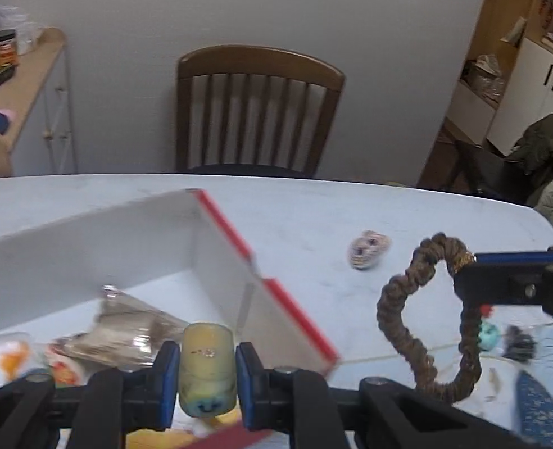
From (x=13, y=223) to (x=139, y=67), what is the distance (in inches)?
30.32

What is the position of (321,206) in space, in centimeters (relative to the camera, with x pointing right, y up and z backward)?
(6.6, 2.6, -60.8)

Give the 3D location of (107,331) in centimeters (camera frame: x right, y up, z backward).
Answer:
(-14.4, -9.1, -33.0)

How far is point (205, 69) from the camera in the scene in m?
1.019

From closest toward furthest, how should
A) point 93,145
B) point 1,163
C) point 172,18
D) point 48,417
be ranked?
point 48,417
point 1,163
point 172,18
point 93,145

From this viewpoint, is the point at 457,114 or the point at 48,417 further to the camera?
the point at 457,114

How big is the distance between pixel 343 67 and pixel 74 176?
3.182 ft

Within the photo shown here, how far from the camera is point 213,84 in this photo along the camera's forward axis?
43.29 inches

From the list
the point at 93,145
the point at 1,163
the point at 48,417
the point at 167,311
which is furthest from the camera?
the point at 93,145

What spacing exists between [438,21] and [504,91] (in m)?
1.647

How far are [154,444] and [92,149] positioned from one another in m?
1.127

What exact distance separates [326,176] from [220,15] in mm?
703

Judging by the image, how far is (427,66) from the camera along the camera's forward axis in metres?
1.323

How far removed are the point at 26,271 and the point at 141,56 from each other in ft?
2.976

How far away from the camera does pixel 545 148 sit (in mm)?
1546

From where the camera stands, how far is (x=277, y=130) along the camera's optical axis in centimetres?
121.4

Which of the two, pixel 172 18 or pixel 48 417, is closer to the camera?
pixel 48 417

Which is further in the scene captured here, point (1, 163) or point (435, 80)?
point (435, 80)

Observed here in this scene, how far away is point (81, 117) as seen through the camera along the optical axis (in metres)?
1.122

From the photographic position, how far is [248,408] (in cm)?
10.2

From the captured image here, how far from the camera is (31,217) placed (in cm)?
46.9

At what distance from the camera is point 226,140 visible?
122.2cm

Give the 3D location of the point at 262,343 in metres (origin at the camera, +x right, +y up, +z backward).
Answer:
(-0.011, -0.106, -0.365)
